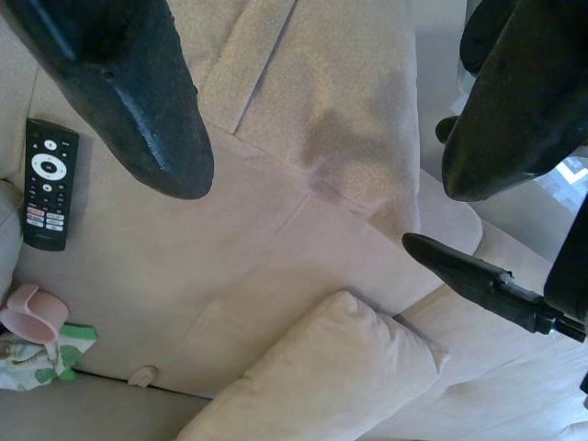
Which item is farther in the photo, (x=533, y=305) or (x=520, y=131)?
(x=533, y=305)

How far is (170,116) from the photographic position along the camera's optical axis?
68 mm

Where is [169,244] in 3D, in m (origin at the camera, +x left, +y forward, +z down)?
(0.157, 0.472, 0.036)

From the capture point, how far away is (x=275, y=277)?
54.1 centimetres

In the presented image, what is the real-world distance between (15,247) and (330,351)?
1.413ft

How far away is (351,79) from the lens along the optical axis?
0.887 ft

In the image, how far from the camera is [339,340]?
1.814 feet

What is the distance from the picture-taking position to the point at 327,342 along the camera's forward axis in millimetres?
556

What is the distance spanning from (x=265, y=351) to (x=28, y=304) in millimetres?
364

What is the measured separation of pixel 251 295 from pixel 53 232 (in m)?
0.273

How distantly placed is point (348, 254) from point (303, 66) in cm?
30.2

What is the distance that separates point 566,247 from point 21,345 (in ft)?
2.190

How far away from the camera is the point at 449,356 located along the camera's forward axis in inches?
27.80

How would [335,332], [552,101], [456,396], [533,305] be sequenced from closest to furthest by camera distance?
[552,101] < [533,305] < [335,332] < [456,396]

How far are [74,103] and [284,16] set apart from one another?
8.94 inches

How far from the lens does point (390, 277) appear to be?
1.836 ft

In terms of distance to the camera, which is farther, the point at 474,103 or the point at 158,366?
the point at 158,366

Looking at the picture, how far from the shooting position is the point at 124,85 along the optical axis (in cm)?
5.7

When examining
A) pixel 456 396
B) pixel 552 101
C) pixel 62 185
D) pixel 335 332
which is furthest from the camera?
pixel 456 396

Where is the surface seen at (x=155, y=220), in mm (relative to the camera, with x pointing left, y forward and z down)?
(163, 442, 5)

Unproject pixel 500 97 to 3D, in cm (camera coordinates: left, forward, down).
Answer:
(-4.1, 7.3, -2.4)

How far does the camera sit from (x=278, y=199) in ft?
1.376

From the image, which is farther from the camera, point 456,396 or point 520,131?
point 456,396
